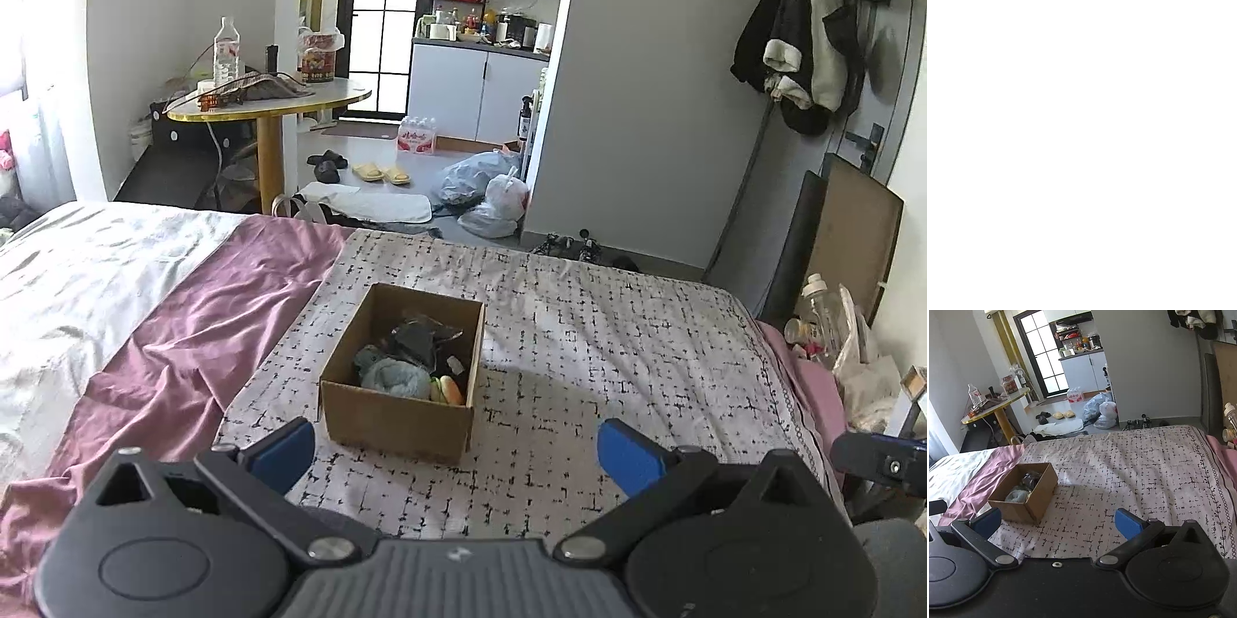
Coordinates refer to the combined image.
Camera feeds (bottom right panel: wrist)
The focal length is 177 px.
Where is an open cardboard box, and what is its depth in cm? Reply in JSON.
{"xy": [1017, 508], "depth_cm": 46.4}
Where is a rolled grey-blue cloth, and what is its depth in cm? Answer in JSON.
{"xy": [1015, 496], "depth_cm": 53.6}
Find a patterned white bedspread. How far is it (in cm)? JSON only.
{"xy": [1135, 471], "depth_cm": 55.3}
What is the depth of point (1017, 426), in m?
2.002
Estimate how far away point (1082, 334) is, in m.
2.385
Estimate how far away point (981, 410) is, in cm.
104.3
